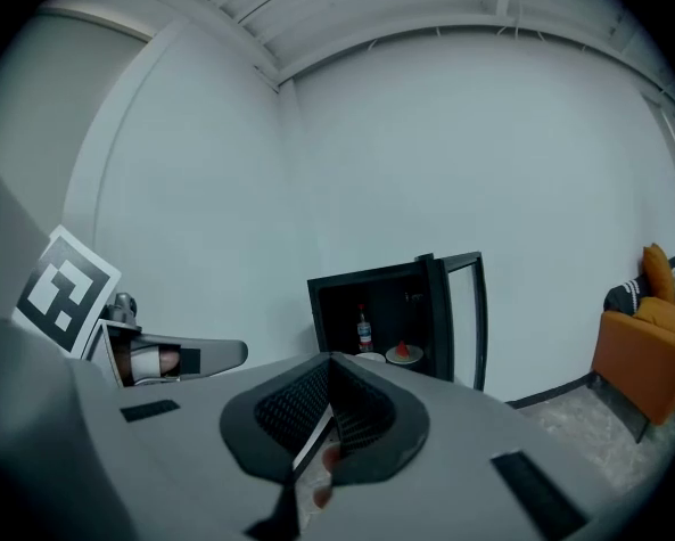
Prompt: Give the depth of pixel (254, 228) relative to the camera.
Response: roughly 73.2 centimetres

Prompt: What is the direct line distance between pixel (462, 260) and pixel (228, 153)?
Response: roughly 103.1 centimetres

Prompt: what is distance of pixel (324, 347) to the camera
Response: roughly 53.2 centimetres

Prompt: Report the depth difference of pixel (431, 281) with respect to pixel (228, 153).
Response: roughly -25.1 centimetres

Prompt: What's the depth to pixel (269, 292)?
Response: roughly 75.5 centimetres

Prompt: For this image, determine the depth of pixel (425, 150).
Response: roughly 73.1 centimetres

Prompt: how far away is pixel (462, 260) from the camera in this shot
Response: roughly 43.9 centimetres

